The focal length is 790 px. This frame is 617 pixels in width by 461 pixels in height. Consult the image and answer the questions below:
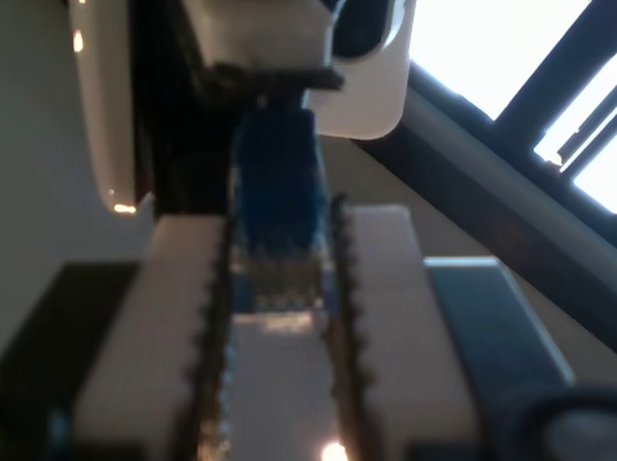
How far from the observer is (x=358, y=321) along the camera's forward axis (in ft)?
0.303

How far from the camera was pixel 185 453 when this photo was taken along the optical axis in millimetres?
77

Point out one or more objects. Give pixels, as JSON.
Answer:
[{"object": "blue cable", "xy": [274, 197]}]

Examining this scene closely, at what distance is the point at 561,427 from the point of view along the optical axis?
0.072 m

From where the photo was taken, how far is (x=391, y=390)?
3.20 inches

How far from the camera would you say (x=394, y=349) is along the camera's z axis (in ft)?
0.287
